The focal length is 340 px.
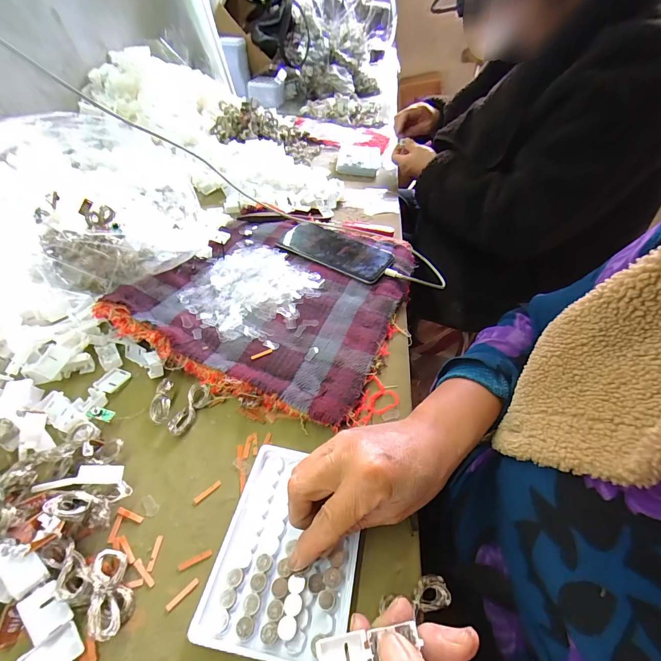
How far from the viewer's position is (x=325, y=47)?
52.32 inches

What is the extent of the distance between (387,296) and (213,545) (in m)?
0.310

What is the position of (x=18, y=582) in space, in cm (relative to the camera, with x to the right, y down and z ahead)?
(-18.6, 15.1, 21.1)

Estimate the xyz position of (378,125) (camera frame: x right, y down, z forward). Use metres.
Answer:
(0.151, -0.635, 1.082)

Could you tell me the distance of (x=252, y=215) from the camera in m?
0.549

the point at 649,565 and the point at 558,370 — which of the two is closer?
the point at 649,565

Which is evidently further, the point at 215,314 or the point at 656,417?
the point at 215,314

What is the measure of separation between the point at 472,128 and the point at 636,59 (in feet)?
0.767

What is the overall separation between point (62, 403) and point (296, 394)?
206 mm

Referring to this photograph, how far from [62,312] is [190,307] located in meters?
0.136

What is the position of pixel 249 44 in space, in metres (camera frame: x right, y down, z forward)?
(-0.268, -0.957, 1.192)

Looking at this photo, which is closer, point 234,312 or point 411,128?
point 234,312

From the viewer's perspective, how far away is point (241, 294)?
1.361 feet

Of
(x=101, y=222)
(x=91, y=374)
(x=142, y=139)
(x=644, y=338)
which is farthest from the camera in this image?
(x=142, y=139)

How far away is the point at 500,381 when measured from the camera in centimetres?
29.9

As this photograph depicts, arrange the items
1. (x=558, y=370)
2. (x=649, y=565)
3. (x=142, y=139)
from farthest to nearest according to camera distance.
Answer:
(x=142, y=139), (x=558, y=370), (x=649, y=565)

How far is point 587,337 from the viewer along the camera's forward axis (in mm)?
231

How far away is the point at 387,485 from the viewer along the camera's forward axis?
8.31 inches

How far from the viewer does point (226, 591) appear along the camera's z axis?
222 millimetres

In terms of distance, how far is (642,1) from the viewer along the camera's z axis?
507mm

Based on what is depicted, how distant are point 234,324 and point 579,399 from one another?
321mm

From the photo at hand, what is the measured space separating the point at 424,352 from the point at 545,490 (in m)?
1.138

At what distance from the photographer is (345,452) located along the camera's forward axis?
23.0 centimetres
